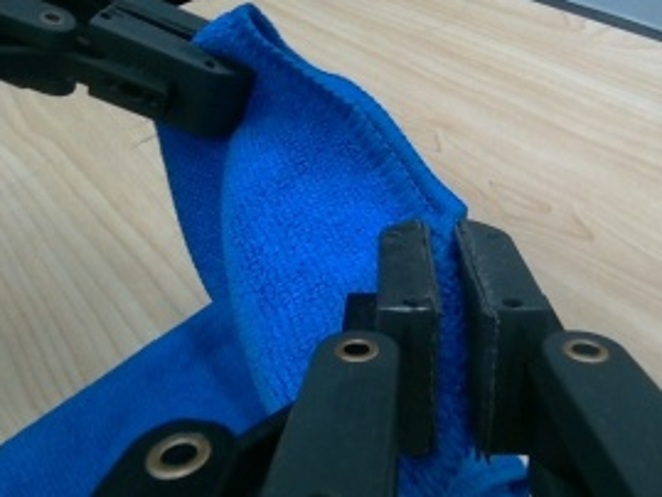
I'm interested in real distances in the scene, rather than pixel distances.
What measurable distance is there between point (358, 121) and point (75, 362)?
0.189m

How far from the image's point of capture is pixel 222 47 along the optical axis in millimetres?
142

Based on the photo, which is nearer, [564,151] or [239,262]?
[239,262]

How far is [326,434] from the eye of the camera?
0.180 feet

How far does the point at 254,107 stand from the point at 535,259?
0.152 meters

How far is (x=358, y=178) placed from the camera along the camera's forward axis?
4.81 inches

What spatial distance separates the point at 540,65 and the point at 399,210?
283mm

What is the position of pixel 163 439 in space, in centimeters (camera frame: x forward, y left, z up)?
(6.0, 1.7, -2.0)

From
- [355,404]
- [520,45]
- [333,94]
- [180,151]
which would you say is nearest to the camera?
[355,404]

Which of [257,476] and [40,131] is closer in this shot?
[257,476]

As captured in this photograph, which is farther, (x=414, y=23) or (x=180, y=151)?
(x=414, y=23)

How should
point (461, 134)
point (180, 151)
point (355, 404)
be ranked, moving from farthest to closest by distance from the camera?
1. point (461, 134)
2. point (180, 151)
3. point (355, 404)

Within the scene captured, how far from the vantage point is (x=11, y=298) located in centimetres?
28.0

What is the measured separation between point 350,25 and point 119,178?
211 mm

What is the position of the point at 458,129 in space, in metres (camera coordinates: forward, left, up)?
(0.310, -0.077, 0.071)

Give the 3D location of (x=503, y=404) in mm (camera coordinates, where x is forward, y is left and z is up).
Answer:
(75, -25, -22)

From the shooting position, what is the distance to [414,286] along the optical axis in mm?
79

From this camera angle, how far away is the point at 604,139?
0.284 metres

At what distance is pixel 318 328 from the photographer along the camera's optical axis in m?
0.104

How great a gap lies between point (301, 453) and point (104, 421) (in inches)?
7.52

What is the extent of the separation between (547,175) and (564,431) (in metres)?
0.239

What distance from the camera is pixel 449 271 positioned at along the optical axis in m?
0.096

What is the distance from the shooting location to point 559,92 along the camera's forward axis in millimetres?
319
